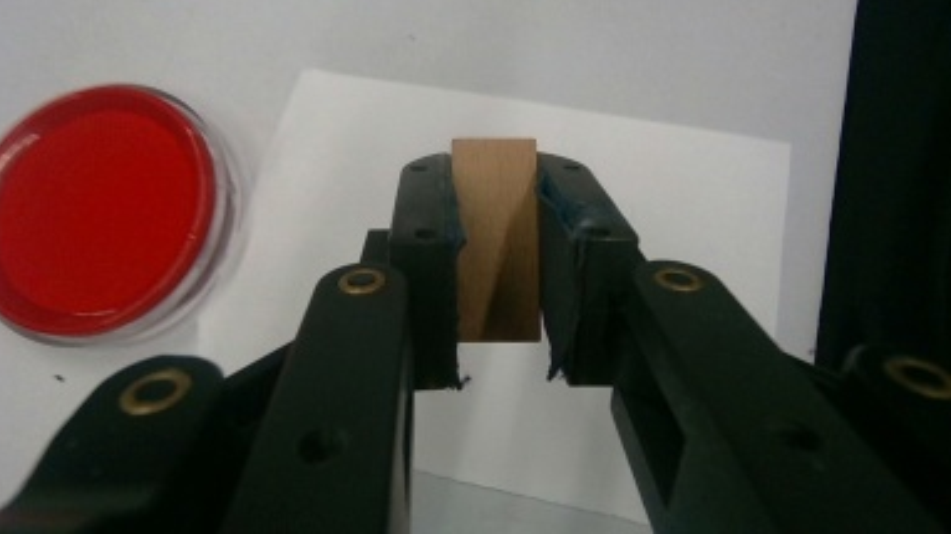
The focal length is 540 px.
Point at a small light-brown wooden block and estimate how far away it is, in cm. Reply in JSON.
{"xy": [492, 162], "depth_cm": 10.1}
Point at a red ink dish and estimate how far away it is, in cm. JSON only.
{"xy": [100, 207], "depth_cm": 15.7}
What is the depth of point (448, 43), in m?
0.172
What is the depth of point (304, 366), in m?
0.061
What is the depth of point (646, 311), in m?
0.073
